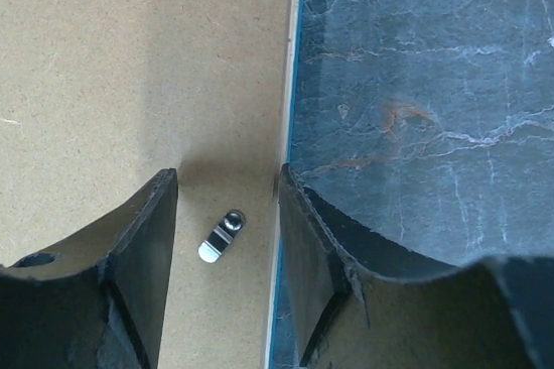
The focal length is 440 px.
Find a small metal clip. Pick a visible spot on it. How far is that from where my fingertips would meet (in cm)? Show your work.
Where the fingertips would meet: pixel (226, 177), depth ~ 15.0 cm
Small metal clip: pixel (229, 227), depth ~ 16.8 cm
Ahead = object depth - fingertip depth = 16.8 - 15.0 = 1.8 cm
Right of the fingertips ~ 0.1 cm
Down from the fingertips ~ 2.1 cm
Total distance = sqrt(ahead**2 + right**2 + down**2) = sqrt(1.8**2 + 0.1**2 + 2.1**2) = 2.8 cm
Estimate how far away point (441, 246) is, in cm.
16.3
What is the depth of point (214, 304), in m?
0.174
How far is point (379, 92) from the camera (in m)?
0.161
